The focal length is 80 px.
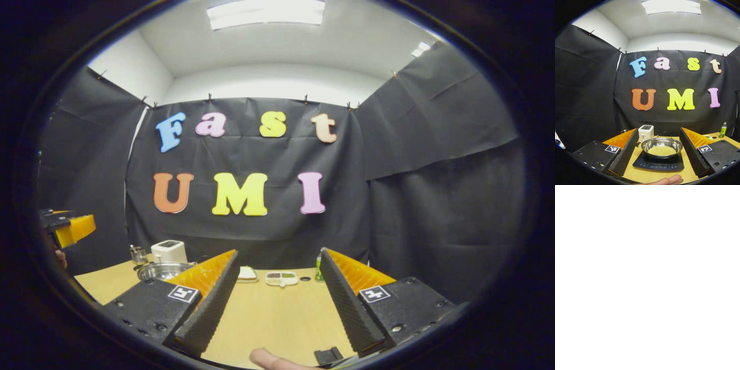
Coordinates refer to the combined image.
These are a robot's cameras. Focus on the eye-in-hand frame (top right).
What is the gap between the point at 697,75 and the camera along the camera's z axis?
962 mm

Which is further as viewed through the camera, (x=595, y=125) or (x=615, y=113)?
(x=615, y=113)

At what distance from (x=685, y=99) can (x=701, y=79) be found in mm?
404

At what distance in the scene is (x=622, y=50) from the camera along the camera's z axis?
1394mm

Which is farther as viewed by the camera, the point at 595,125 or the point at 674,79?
the point at 674,79

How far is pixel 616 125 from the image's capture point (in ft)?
3.407

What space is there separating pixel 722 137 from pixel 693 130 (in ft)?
1.354

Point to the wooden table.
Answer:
(649, 174)

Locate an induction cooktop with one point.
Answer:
(658, 162)

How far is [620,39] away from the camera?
1.897 metres

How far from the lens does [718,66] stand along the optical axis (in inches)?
34.18

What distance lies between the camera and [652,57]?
47.25 inches

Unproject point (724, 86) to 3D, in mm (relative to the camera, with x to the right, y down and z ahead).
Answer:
(1062, -110, 773)

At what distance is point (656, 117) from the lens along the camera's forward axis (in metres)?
0.979

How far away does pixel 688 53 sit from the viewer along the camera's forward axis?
1.081 meters

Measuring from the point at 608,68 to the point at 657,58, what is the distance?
76.6 cm

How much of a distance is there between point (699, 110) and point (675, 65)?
776mm

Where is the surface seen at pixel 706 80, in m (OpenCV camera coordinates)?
(0.781, -0.187, 0.890)

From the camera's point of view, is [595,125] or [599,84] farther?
[599,84]
